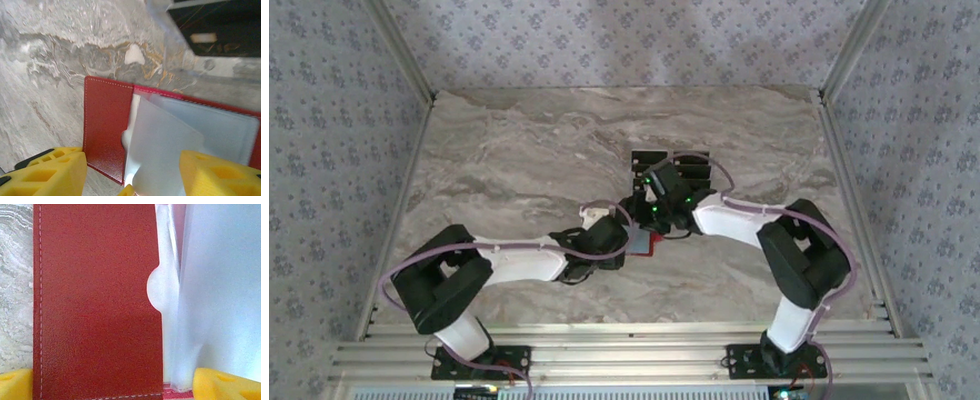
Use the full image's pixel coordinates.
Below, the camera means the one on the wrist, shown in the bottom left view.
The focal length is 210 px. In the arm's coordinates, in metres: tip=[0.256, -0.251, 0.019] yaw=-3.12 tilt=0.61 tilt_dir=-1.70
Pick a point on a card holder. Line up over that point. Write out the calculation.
Card holder: pixel (94, 344)
Where the gripper would land: (114, 379)
Error right in the image ≈ -0.010 m
Error up in the image ≈ 0.016 m
Image right, in the arm's axes = (cos(yaw), sin(yaw)) = (cos(-3.12), sin(-3.12)) = (-1.000, -0.022)
Image up, in the arm's axes = (-sin(yaw), cos(yaw)) = (0.022, -1.000)
Move = error right × image right + error up × image up = -0.010 × (-1.000, -0.022) + 0.016 × (0.022, -1.000) = (0.010, -0.016) m
New position = tip + move = (0.256, -0.251) + (0.010, -0.016) = (0.266, -0.267) m
Length of the move = √(0.010² + (-0.016)²) = 0.019 m
Already lined up (within 0.02 m)? 0.019 < 0.02, so yes
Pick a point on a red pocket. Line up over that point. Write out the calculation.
Red pocket: pixel (99, 250)
Where the gripper would land: (114, 379)
Error right in the image ≈ -0.008 m
Error up in the image ≈ 0.060 m
Image right, in the arm's axes = (cos(yaw), sin(yaw)) = (cos(-3.12), sin(-3.12)) = (-1.000, -0.022)
Image up, in the arm's axes = (-sin(yaw), cos(yaw)) = (0.022, -1.000)
Move = error right × image right + error up × image up = -0.008 × (-1.000, -0.022) + 0.060 × (0.022, -1.000) = (0.009, -0.060) m
New position = tip + move = (0.256, -0.251) + (0.009, -0.060) = (0.265, -0.311) m
Length of the move = √(0.009² + (-0.060)²) = 0.061 m
Already lined up (within 0.02 m)? 0.061 ≥ 0.02, so no
